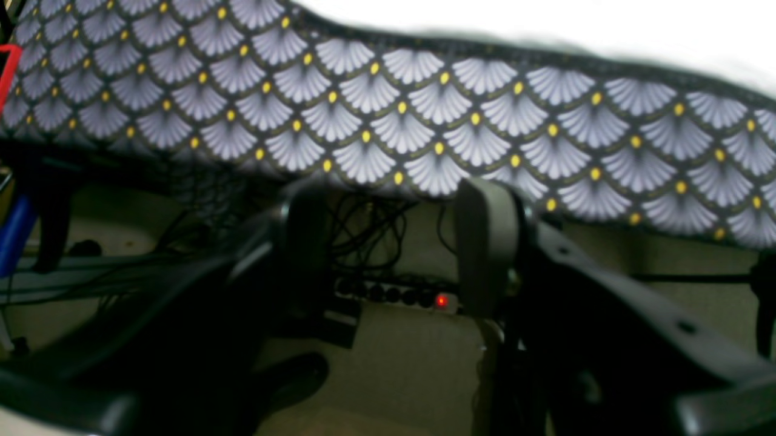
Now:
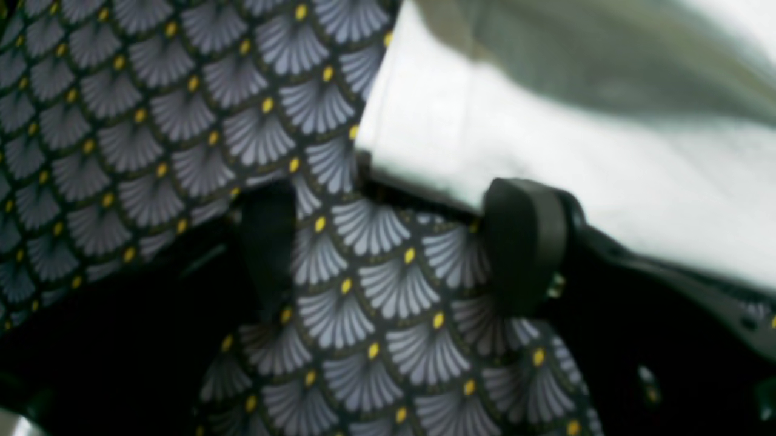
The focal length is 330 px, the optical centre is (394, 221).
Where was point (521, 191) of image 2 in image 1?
on the gripper
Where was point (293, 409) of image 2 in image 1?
[295, 80]
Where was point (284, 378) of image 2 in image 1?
[285, 62]
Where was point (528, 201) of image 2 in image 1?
on the gripper
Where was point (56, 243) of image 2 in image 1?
[105, 12]
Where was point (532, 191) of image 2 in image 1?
on the gripper
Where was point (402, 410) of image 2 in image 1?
[372, 63]
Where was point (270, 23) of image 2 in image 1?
out of view
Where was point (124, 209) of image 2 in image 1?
out of view
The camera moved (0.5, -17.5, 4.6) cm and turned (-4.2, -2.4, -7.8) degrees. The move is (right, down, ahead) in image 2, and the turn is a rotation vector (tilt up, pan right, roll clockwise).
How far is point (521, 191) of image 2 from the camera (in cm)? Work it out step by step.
Match in image 1: it moves with the camera, so can't triangulate
Depth ≈ 8.1 cm
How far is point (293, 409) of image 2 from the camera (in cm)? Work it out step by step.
Match in image 1: (295, 80)
Lens distortion: small
Corrected for the turn = (295, 80) rotated by (4.2, 2.4, 7.8) degrees = (329, 40)
Disparity in y = 40 - 409 = -369 px
Pixels from centre = 40 - 221 = -181 px
Depth = (focal length × move down - pixels from centre × move ahead) / disparity = (330 × (-17.5) - (-181) × 4.6) / (-369) = (-5775 - (-832.6)) / (-369) = -4942.4 / (-369) = 13.4 cm
